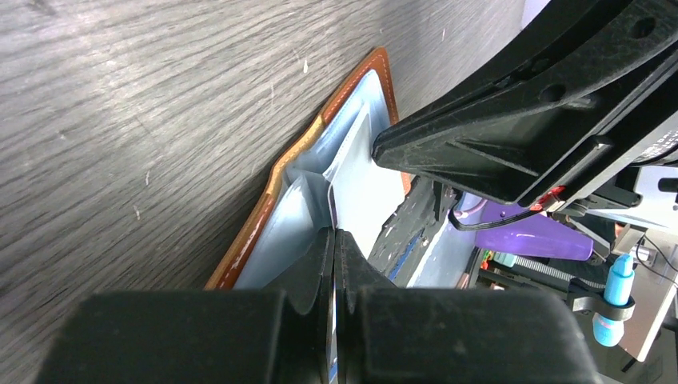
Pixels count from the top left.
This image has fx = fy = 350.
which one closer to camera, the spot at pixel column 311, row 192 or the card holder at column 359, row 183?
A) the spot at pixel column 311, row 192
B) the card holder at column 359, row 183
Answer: A
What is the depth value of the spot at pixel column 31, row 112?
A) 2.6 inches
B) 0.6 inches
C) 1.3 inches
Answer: A
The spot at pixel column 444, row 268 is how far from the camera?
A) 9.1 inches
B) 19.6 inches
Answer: B
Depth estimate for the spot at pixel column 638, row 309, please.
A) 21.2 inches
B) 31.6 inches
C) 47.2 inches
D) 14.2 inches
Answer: B
